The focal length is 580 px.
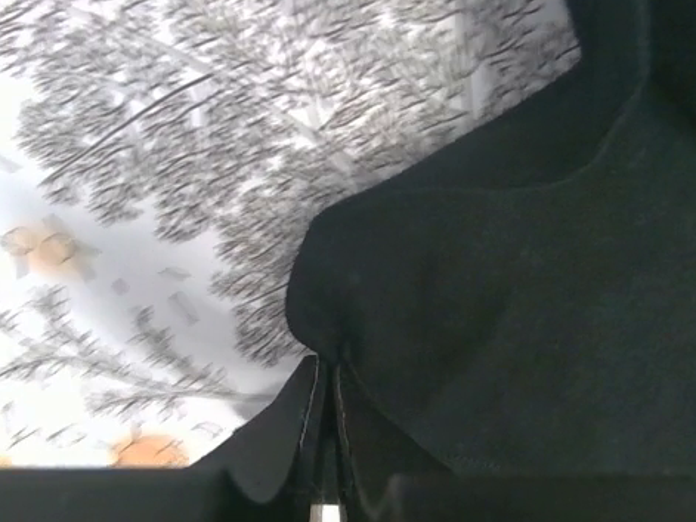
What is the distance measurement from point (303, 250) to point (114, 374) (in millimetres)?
64

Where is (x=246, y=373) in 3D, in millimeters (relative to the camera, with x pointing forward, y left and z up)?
(153, 27, -30)

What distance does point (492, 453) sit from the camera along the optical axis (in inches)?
6.37

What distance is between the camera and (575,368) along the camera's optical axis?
0.493ft

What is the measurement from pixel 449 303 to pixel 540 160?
0.039 meters

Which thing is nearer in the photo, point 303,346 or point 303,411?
point 303,411

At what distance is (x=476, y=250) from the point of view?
13.9 centimetres

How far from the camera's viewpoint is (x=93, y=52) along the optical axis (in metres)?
0.121

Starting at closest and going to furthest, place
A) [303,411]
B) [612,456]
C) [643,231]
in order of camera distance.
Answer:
[303,411] → [643,231] → [612,456]

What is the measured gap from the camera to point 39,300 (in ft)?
0.471

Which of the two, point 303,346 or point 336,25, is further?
point 303,346

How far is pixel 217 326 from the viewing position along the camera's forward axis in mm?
147

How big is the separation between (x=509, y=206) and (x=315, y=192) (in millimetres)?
44

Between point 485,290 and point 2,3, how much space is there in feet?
0.399

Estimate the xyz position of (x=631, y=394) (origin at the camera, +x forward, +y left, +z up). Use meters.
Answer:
(0.154, -0.076, -0.036)

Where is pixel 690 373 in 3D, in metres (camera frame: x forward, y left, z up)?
(0.152, -0.090, -0.030)

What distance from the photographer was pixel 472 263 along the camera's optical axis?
140 millimetres

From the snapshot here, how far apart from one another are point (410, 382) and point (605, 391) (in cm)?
5.2

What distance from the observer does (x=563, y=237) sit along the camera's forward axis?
0.450 feet

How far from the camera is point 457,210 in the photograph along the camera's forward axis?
13.5 centimetres

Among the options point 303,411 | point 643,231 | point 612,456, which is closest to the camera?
point 303,411
